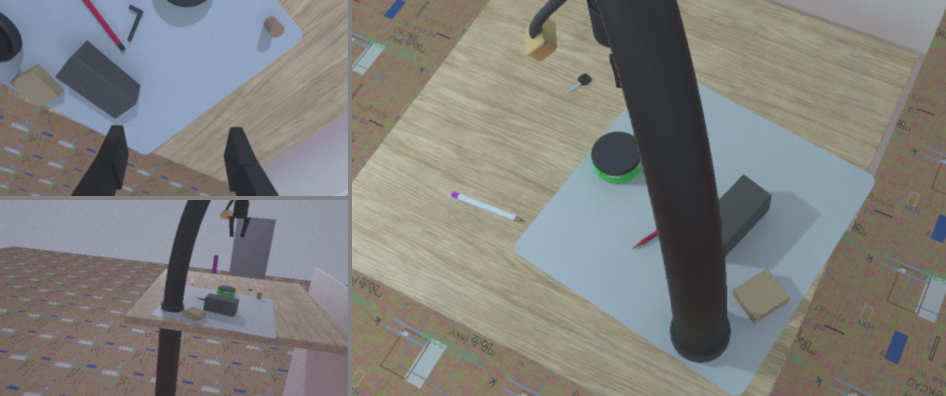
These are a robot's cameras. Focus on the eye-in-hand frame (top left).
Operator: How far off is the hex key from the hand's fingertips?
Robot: about 273 mm
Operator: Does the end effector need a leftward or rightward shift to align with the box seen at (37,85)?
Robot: left
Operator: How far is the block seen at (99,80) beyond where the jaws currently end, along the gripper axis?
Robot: about 214 mm
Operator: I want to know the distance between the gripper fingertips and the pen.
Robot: about 287 mm
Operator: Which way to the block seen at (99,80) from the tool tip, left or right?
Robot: left
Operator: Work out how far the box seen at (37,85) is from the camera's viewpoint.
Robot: about 400 mm
